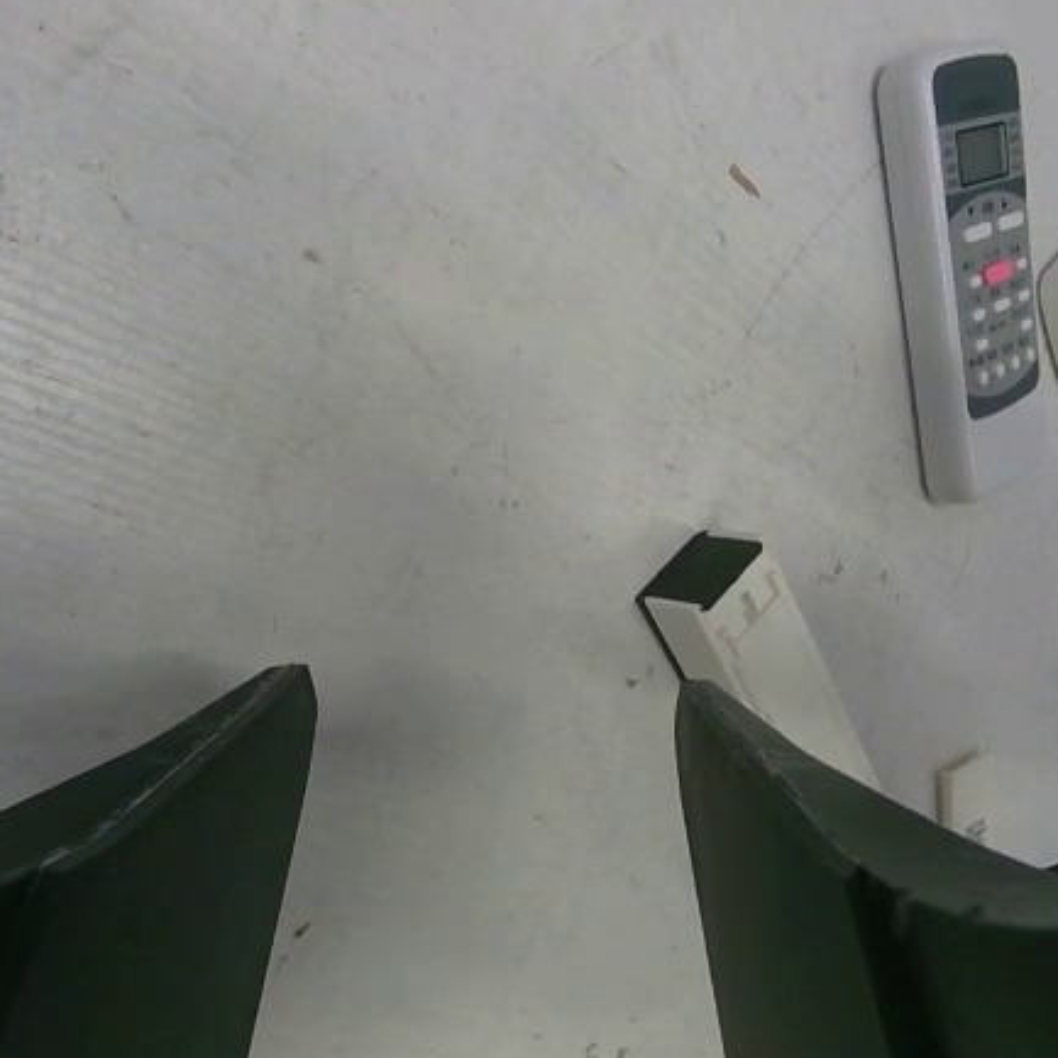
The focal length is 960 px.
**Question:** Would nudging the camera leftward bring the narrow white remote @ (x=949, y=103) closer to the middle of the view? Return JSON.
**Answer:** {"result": "no"}

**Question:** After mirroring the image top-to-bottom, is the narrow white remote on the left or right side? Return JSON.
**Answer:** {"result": "right"}

